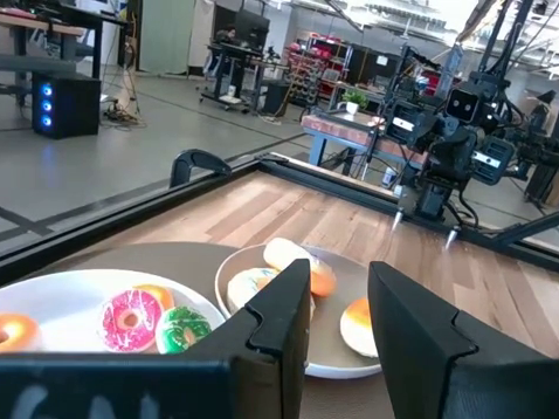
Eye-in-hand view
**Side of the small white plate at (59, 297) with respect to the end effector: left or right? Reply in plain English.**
That's left.

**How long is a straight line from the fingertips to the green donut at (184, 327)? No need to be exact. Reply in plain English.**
The green donut at (184, 327) is 20 centimeters away.

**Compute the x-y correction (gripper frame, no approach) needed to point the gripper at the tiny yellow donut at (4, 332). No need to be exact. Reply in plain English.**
You'd move 22 centimeters to the left and 11 centimeters down.

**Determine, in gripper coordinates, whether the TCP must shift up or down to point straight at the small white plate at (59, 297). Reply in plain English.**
For pointing at the small white plate at (59, 297), the required vertical shift in the gripper frame is down.

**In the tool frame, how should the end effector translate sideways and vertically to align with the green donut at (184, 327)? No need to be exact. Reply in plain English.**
The alignment correction needed for the green donut at (184, 327) in the gripper's frame is 10 centimeters to the left and 11 centimeters down.

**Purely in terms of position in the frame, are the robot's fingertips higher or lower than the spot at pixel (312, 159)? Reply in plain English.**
The robot's fingertips are lower in the frame.

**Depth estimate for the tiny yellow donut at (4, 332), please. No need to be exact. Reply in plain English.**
26 centimeters.

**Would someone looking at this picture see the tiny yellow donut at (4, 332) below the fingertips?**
Yes.

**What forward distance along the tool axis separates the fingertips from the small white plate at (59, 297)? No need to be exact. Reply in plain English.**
Approx. 17 centimeters.

